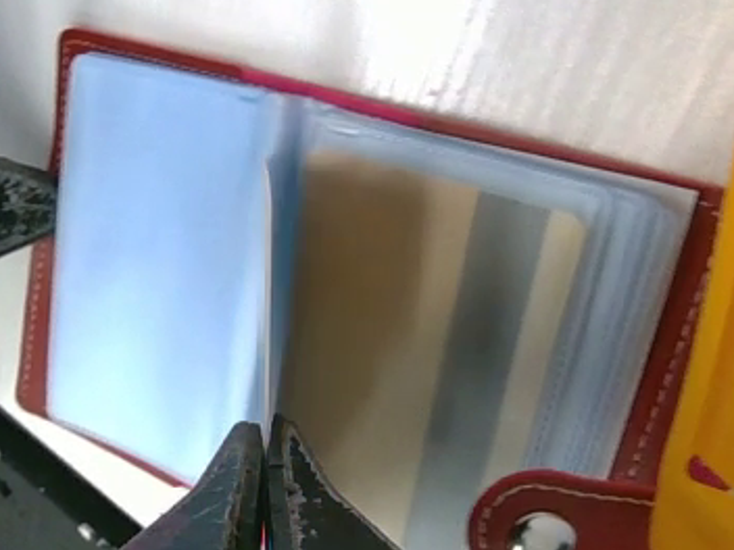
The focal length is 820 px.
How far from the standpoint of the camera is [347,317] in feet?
0.555

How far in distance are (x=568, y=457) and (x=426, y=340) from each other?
0.111ft

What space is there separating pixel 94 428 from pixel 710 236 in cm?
15.1

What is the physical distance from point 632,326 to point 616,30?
0.048 metres

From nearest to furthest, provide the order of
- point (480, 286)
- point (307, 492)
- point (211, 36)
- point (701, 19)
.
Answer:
1. point (307, 492)
2. point (701, 19)
3. point (480, 286)
4. point (211, 36)

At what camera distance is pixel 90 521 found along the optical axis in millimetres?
236

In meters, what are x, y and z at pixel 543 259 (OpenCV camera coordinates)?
(0.030, -0.002, 0.146)

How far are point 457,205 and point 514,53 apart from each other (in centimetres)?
2.8

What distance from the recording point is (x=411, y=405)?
166 millimetres

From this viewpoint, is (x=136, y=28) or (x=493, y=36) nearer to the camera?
(x=493, y=36)

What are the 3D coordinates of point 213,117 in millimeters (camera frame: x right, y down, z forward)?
(-33, -34, 176)

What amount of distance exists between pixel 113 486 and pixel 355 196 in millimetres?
124

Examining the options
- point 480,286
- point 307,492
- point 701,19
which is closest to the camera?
point 307,492

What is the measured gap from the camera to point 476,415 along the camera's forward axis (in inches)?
6.24

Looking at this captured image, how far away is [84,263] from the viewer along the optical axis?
19.7cm

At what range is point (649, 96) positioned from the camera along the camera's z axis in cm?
13.6

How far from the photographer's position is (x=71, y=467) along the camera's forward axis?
24.4 cm

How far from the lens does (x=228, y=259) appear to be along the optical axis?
0.179m

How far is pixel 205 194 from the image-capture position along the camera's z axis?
0.587ft

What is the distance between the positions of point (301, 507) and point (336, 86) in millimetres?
94

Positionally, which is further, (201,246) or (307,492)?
(201,246)

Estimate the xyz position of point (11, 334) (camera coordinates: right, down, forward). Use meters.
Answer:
(-0.109, 0.018, 0.241)
